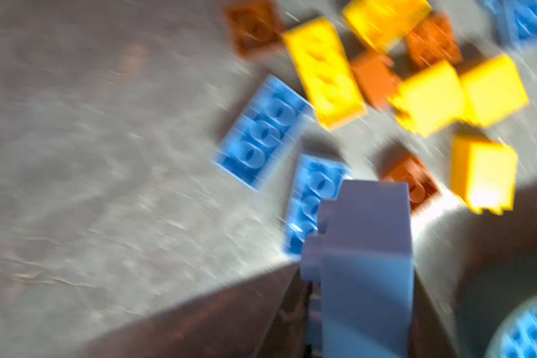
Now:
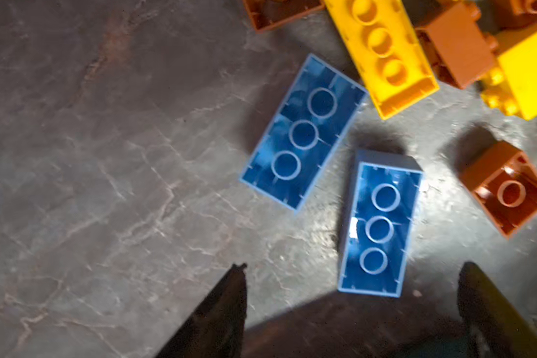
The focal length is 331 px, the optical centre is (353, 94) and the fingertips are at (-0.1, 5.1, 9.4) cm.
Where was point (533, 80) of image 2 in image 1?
[424, 108]
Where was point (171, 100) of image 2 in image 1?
[168, 103]
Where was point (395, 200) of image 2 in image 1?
[331, 190]
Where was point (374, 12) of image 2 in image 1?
[323, 55]
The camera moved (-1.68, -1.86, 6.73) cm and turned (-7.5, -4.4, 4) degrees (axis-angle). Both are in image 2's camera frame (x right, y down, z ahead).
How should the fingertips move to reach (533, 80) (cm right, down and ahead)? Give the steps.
Match in image 1: (424, 108)
Lens distortion: small
Corrected for the turn = (424, 108) rotated by (7.5, 4.4, -4) degrees = (451, 58)
Shift in x = 451 − 533 = -82 px
Pixels from centre = 451 − 353 = 98 px
Depth = (focal length × move right − pixels from centre × move ahead) / shift = (331 × (-1.68) − 98 × 6.73) / (-82) = (-556.08 − 659.54) / (-82) = -1215.62 / (-82) = 14.8 cm
Right of the camera = (x − centre x) × depth / focal length = (533 − 353) × 14.8 / 331 = 8.0 cm
Down from the camera = (y − centre y) × depth / focal length = (80 − 94) × 14.8 / 331 = -0.6 cm
Offset = (right, down, depth) − fingertips = (8.0, -0.6, 14.8) − (-0.1, 5.1, 9.4) = (8.1, -5.7, 5.4) cm
Between the fingers? no
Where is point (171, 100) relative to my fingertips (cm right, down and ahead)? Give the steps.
Match in image 1: (168, 103)
Lens distortion: small
Corrected for the turn = (168, 103) rotated by (7.5, 4.4, -4) degrees = (199, 72)
Shift in x = 199 − 171 = 28 px
Pixels from centre = 199 − 353 = -154 px
Depth = (focal length × move right − pixels from centre × move ahead) / shift = (331 × (-1.68) − (-154) × 6.73) / 28 = (-556.08 − (-1036.42)) / 28 = 480.34 / 28 = 17.2 cm
Right of the camera = (x − centre x) × depth / focal length = (171 − 353) × 17.2 / 331 = -9.5 cm
Down from the camera = (y − centre y) × depth / focal length = (100 − 94) × 17.2 / 331 = 0.3 cm
Offset = (right, down, depth) − fingertips = (-9.5, 0.3, 17.2) − (-0.1, 5.1, 9.4) = (-9.4, -4.8, 7.8) cm
Between the fingers? no
